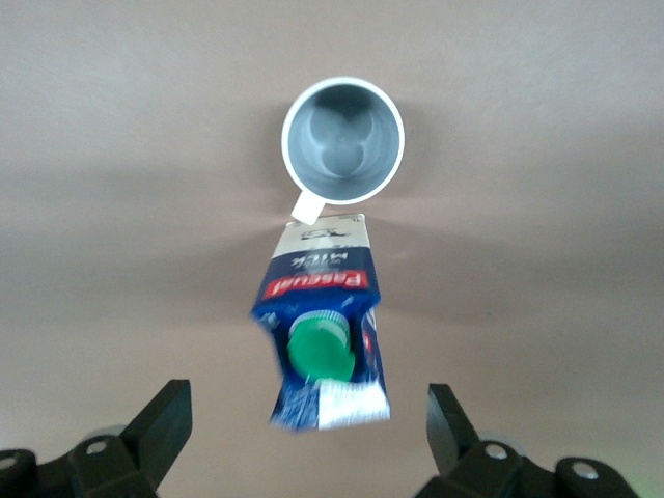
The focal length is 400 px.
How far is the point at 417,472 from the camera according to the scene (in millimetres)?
473

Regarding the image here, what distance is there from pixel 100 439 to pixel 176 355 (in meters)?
0.342

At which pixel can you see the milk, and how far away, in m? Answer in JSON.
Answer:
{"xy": [322, 333], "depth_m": 0.195}

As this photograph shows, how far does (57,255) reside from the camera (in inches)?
15.50

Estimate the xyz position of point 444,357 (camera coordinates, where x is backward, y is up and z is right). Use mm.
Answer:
(-423, -110, 115)

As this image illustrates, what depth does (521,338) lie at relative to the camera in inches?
16.36

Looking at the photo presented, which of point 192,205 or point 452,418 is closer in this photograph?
point 452,418

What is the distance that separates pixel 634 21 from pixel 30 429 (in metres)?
0.723

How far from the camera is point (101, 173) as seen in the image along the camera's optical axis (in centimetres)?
36.9

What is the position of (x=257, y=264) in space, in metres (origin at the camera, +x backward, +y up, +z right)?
(-0.394, -0.010, -0.076)

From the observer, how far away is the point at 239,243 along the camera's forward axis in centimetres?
38.8

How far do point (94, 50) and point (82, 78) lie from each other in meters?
0.026

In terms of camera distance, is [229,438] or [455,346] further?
[229,438]

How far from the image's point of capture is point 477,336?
415 millimetres

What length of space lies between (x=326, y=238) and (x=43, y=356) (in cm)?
35.9

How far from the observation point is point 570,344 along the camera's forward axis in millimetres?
417

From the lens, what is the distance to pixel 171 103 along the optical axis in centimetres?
34.9

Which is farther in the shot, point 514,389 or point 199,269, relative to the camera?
point 514,389
